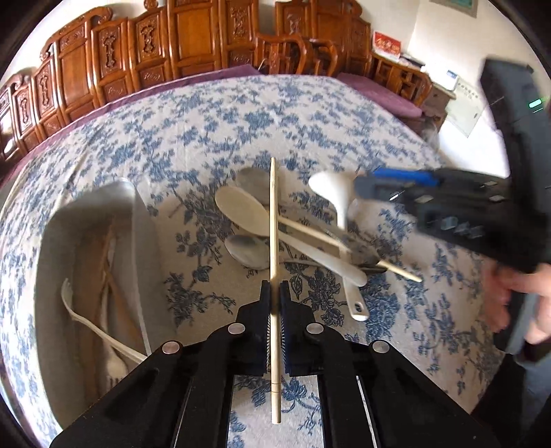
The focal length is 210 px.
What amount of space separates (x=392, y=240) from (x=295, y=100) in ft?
1.113

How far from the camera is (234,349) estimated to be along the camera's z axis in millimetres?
69

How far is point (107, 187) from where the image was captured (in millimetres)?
146

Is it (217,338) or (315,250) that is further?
(315,250)

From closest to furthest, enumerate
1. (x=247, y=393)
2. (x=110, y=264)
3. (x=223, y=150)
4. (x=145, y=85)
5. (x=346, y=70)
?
(x=247, y=393) < (x=110, y=264) < (x=223, y=150) < (x=145, y=85) < (x=346, y=70)

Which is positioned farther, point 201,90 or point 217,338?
point 201,90

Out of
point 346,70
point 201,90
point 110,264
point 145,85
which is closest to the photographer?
point 110,264

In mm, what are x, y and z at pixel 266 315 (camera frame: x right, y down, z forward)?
(-4, 35, 86)

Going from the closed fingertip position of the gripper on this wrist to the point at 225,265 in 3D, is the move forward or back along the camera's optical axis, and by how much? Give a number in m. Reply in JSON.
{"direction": "forward", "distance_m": 0.042}

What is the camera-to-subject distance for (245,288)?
164mm

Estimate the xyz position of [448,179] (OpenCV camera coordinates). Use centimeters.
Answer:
(14.1, -4.5, 12.5)

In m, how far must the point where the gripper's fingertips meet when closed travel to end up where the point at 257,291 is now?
0.038

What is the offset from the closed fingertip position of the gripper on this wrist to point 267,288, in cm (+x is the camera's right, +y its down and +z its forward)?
(-0.4, -0.6, -2.1)

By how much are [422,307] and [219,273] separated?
19.4 centimetres

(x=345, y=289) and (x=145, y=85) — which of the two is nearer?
(x=345, y=289)

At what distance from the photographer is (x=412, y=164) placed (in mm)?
290

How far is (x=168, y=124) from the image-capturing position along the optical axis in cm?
29.8

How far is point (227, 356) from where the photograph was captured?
2.43 inches

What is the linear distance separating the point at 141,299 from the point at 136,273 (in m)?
0.017

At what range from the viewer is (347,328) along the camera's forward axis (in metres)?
0.151

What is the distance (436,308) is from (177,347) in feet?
0.739

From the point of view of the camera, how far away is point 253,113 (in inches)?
12.69

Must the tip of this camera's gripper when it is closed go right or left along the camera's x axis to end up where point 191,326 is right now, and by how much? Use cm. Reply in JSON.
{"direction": "left", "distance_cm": 6.4}

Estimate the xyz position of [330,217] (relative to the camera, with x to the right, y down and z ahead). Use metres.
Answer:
(0.056, -0.018, 0.209)

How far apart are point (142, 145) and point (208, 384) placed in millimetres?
340

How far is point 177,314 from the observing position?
0.146 meters
